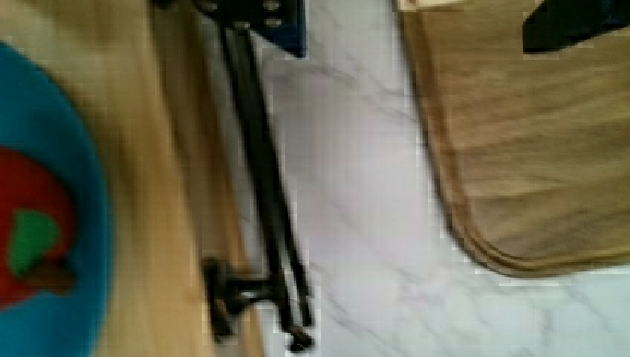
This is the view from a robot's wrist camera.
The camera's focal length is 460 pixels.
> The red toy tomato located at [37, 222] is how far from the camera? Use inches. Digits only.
7.7
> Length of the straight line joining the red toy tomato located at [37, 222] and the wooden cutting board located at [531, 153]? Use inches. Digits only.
12.9
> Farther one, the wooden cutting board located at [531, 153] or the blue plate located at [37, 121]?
wooden cutting board
